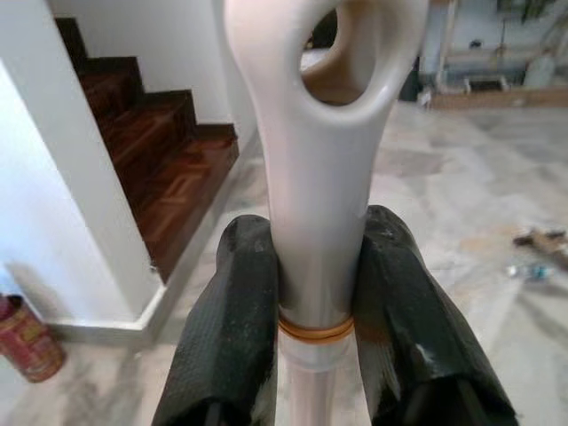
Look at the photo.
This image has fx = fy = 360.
Question: Which is further into the scene, pixel (120, 315) or pixel (519, 262)?
Answer: pixel (519, 262)

Question: Hey, which is nearer the camera, pixel (16, 134) or pixel (342, 269)?
Answer: pixel (342, 269)

Question: Can you tell how far pixel (48, 307) is from the camera? Answer in cm. No need to be exact.
Answer: 96

Question: Estimate how far from the lens pixel (490, 306) is. Answer in cm. No need to be exact.
Answer: 97

Question: Looking at this photo, what's the depth of pixel (20, 167)? Answer in cm. No need to be exact.
Answer: 70

Question: Any idea how far pixel (120, 315) is from pixel (342, 269)? Answer in cm. No need to be exact.
Answer: 99

Question: How far is pixel (519, 262) to pixel (20, 167)? Answer in cm. No need to be exact.
Answer: 131

Question: Measure pixel (48, 307) to pixel (490, 306), straight line. Answer in cm. No need to be exact.
Answer: 119

